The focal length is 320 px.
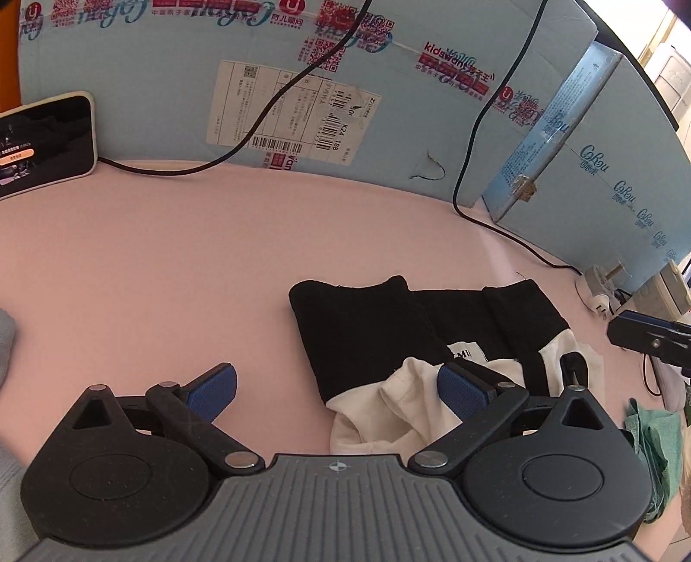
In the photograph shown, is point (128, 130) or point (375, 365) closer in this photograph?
point (375, 365)

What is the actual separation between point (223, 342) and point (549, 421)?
15.7 centimetres

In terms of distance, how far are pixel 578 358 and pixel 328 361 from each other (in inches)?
8.55

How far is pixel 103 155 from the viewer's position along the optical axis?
204mm

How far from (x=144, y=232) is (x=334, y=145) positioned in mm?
170

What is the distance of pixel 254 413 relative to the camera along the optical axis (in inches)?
6.04

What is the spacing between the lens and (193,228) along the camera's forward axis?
0.205 metres

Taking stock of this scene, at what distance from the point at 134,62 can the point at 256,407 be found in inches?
9.59

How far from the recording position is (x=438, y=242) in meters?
0.292

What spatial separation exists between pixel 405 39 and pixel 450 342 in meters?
0.229

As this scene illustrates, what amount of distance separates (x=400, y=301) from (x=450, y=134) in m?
0.173

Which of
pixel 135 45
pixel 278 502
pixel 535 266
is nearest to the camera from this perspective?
pixel 278 502

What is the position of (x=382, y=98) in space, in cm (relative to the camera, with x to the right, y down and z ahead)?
(3.8, -15.3, 22.7)

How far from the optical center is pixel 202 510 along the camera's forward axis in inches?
1.72

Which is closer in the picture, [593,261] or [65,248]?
[65,248]

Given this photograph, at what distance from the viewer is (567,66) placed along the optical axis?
0.193 meters

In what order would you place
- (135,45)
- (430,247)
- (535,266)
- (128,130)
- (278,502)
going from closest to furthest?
(278,502), (135,45), (128,130), (430,247), (535,266)

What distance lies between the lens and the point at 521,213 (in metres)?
0.346

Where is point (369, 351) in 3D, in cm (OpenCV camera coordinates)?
(1.8, 3.4, 17.2)

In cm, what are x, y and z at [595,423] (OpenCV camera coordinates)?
(7.1, 3.7, 6.1)

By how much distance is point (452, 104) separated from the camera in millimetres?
236

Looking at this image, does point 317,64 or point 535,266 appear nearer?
point 317,64

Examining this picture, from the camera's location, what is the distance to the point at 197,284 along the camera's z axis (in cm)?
18.4
